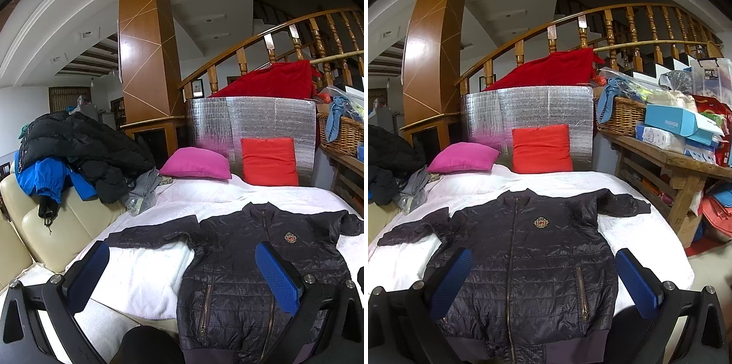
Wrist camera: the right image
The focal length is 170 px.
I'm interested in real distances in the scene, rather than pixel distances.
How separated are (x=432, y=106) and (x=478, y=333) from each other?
1.287 meters

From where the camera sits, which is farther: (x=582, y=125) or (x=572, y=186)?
(x=582, y=125)

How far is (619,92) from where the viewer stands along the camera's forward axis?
0.778 metres

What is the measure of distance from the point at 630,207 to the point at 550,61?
3.702 ft

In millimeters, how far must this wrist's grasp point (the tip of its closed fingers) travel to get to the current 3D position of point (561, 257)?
327

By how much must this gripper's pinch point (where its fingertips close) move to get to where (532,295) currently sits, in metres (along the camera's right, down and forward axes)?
(-0.032, 0.202, 0.193)

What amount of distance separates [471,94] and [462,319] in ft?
4.384

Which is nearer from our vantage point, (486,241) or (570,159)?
(486,241)

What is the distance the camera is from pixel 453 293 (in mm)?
73

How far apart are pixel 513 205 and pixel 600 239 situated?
0.351 m

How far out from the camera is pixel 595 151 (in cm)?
134.1

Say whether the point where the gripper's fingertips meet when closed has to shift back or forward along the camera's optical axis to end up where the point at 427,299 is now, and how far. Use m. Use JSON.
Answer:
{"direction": "back", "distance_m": 0.074}

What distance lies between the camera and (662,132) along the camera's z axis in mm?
578

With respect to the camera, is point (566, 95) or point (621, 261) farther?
point (566, 95)

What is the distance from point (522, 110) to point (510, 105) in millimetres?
101

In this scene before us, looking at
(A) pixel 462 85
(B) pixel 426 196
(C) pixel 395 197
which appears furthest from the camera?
(A) pixel 462 85

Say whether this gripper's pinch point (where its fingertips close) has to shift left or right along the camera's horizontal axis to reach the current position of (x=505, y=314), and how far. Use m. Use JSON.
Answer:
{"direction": "left", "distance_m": 0.087}

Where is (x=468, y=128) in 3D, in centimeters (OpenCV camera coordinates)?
(-63.0, -43.5, 119.5)

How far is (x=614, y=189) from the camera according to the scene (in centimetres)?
82.5

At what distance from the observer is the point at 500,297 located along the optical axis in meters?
0.309

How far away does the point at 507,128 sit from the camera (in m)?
1.233

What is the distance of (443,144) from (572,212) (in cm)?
102.5

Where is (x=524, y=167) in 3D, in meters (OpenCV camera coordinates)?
(-0.161, -0.096, 1.091)

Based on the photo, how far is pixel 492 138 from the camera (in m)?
1.251

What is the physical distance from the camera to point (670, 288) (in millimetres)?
59

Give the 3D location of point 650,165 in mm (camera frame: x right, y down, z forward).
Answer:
(690, -129, 1032)

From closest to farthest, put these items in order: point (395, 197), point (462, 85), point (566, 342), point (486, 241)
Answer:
point (566, 342), point (486, 241), point (395, 197), point (462, 85)
